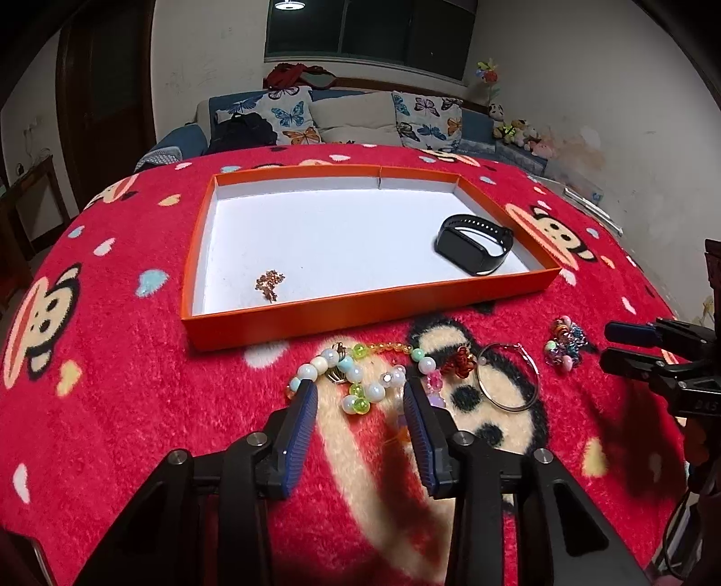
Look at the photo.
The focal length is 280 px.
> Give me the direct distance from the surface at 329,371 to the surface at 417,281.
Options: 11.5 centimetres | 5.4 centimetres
11.5 centimetres
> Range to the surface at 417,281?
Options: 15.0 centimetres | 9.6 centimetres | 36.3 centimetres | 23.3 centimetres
23.3 centimetres
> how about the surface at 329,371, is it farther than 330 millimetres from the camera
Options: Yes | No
No
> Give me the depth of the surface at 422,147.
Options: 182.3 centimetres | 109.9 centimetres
182.3 centimetres
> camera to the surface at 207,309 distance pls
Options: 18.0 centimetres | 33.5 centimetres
18.0 centimetres
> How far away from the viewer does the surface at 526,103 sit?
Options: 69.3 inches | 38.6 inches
69.3 inches
